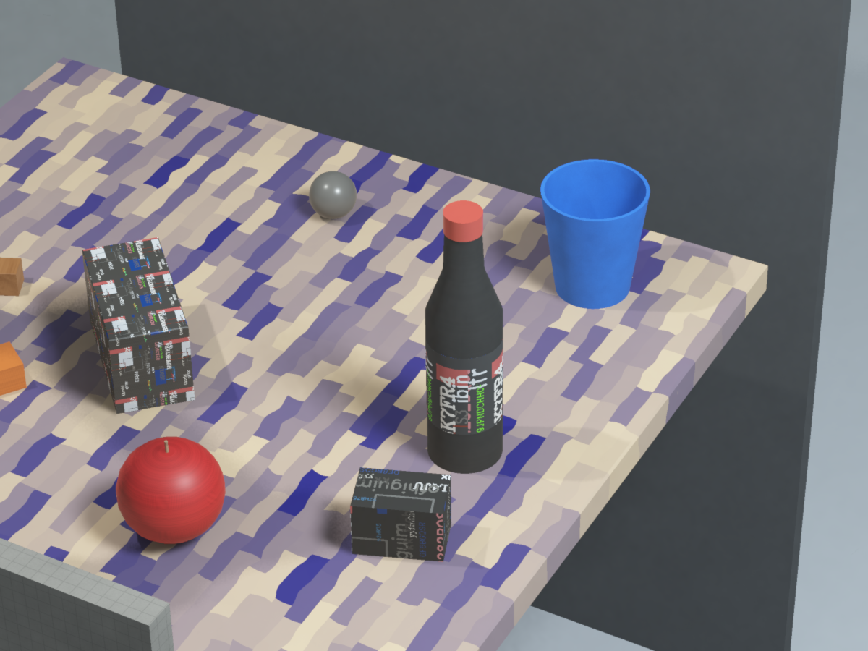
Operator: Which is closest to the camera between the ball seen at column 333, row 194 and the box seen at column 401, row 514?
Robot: the box
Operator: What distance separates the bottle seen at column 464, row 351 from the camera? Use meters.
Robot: 2.02 m
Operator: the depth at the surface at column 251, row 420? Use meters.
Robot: 2.15 m
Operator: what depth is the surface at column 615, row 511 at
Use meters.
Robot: 2.73 m
